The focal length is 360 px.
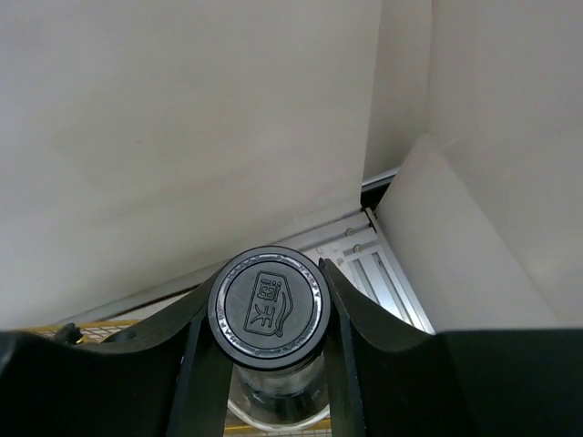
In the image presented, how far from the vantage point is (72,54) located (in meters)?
0.239

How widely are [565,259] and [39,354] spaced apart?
0.341 meters

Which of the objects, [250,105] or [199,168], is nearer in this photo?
[250,105]

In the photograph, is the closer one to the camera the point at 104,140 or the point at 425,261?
the point at 104,140

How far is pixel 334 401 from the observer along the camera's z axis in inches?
3.65

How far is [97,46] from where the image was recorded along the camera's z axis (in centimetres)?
24.0

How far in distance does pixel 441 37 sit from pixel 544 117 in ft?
0.400

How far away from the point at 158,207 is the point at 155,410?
35.7cm

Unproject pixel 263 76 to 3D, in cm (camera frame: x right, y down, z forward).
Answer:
(-2.5, -12.2, 30.2)

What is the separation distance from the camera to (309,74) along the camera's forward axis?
315mm

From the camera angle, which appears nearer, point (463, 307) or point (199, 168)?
point (199, 168)

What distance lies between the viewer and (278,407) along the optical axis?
0.420 ft

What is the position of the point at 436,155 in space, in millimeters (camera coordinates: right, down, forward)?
(169, -78, 421)

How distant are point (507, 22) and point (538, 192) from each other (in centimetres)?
12.8

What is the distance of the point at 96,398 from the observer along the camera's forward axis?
0.046 metres

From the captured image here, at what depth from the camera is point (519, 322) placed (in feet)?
1.153

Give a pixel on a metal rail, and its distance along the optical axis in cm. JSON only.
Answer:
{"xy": [383, 274], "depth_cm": 51.4}

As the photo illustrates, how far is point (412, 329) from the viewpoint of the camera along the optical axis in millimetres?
78
